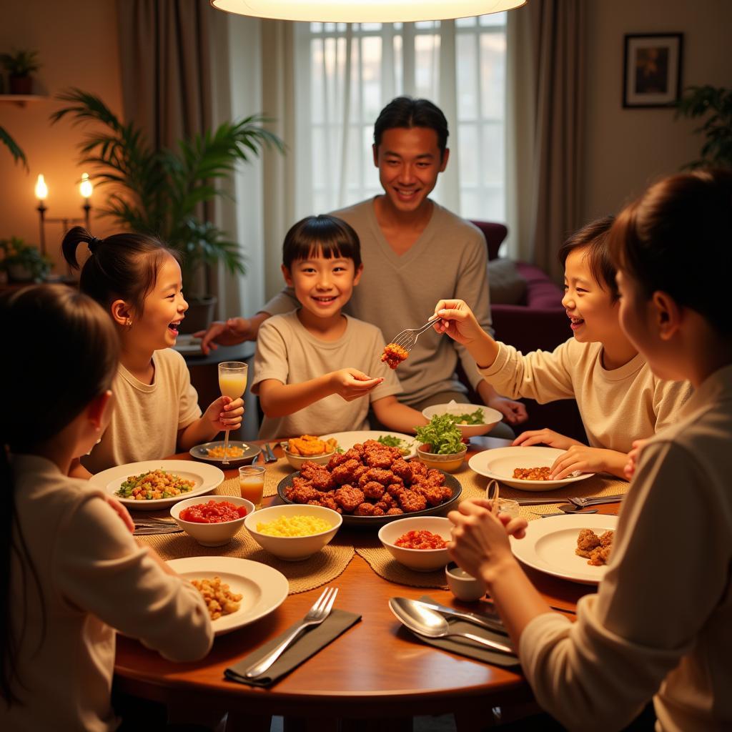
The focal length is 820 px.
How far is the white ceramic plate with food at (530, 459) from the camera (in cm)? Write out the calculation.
Edges: (472, 470), (592, 474)
Actual size ≈ 32.0 cm
Size in the image = √((592 − 472)² + (474 − 470)²) = 120 px
Depth = focal length × actual size ÷ size in the image = 820 × 32.0 ÷ 120 = 218.7 cm
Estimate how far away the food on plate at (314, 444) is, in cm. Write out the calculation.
Edges: (285, 446), (337, 446)
Actual size ≈ 13.4 cm
Size in the image = 337 − 285 = 52 px
Depth = focal length × actual size ÷ size in the image = 820 × 13.4 ÷ 52 = 211.3 cm
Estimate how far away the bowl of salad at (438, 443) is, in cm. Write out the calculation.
Edges: (444, 413), (444, 471)
Actual size ≈ 14.9 cm
Size in the image = 471 − 413 = 58 px
Depth = focal length × actual size ÷ size in the image = 820 × 14.9 ÷ 58 = 210.7 cm
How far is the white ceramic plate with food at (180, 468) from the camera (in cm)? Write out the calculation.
Edges: (91, 485), (224, 475)
Actual size ≈ 33.3 cm
Size in the image = √((224 − 91)² + (485 − 475)²) = 133 px
Depth = focal length × actual size ÷ size in the image = 820 × 33.3 ÷ 133 = 205.3 cm
